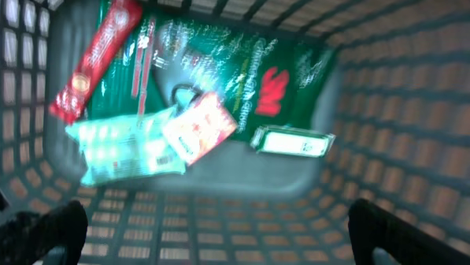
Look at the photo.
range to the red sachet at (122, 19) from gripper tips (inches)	10.0
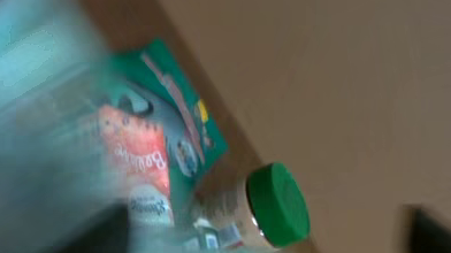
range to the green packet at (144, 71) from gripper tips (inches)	9.6
